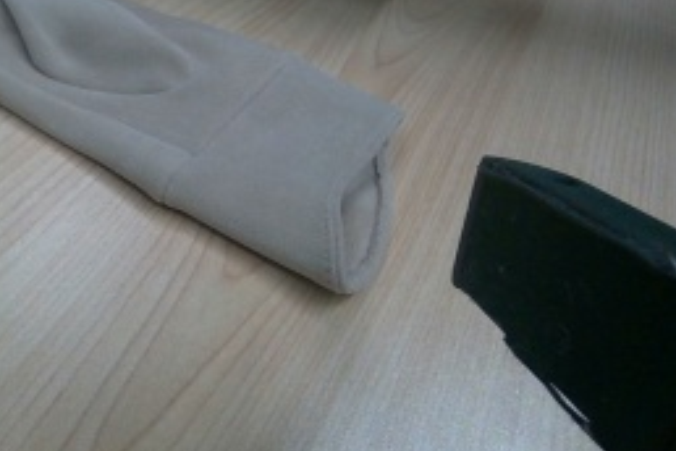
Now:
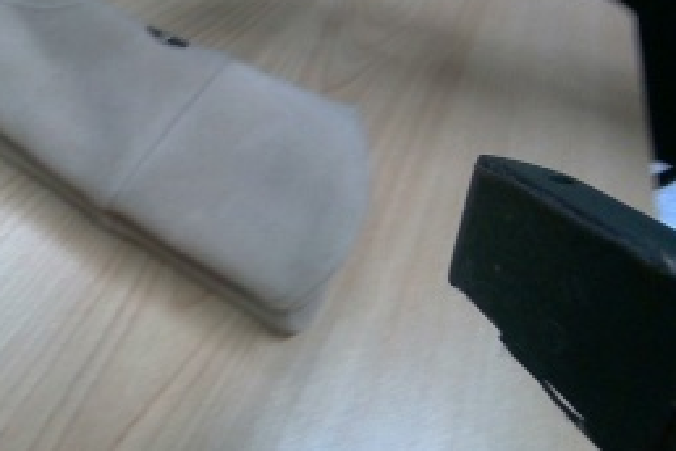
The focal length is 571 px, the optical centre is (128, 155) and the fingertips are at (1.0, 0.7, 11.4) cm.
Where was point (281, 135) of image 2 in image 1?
[328, 129]
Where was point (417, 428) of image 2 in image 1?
[477, 397]
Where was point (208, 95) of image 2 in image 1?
[256, 94]
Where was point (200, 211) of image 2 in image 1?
[248, 202]
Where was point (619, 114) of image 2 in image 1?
out of view
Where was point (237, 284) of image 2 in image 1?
[284, 266]
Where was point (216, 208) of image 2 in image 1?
[263, 199]
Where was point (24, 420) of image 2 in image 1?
[81, 383]
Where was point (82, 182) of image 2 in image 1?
[135, 177]
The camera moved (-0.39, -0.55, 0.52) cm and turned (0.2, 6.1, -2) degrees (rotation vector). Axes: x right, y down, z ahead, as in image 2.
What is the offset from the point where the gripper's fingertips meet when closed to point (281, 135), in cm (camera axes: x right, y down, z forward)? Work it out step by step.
Same point in image 1: (328, 129)
Lens distortion: small
Corrected for the turn = (328, 129) rotated by (-0.2, -6.1, 2) degrees = (263, 138)
Disparity in x = 263 - 281 = -18 px
Pixels from centre = 263 - 128 = 135 px
Depth = (focal length × move right - pixels from centre × move ahead) / disparity = (571 × (-0.39) - 135 × 0.52) / (-18) = (-222.69 - 70.2) / (-18) = -292.89 / (-18) = 16.3 cm
Right of the camera = (x - centre x) × depth / focal length = (281 - 128) × 16.3 / 571 = 4.4 cm
Down from the camera = (y - centre y) × depth / focal length = (135 - 155) × 16.3 / 571 = -0.6 cm
From the fingertips = (right, down, depth) - fingertips = (4.4, -0.6, 16.3) - (1.0, 0.7, 11.4) = (3.4, -1.3, 4.9) cm
Between the fingers? no
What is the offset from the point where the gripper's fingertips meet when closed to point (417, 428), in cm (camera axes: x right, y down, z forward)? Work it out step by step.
Same point in image 1: (477, 397)
Lens distortion: small
Corrected for the turn = (477, 397) rotated by (-0.2, -6.1, 2) degrees = (391, 396)
Disparity in y = 396 - 428 = -32 px
Pixels from centre = 396 - 155 = 241 px
Depth = (focal length × move down - pixels from centre × move ahead) / disparity = (571 × (-0.55) - 241 × 0.52) / (-32) = (-314.05 - 125.32) / (-32) = -439.37 / (-32) = 13.7 cm
Right of the camera = (x - centre x) × depth / focal length = (417 - 128) × 13.7 / 571 = 6.9 cm
Down from the camera = (y - centre y) × depth / focal length = (428 - 155) × 13.7 / 571 = 6.6 cm
From the fingertips = (right, down, depth) - fingertips = (6.9, 6.6, 13.7) - (1.0, 0.7, 11.4) = (5.9, 5.9, 2.3) cm
Between the fingers? no
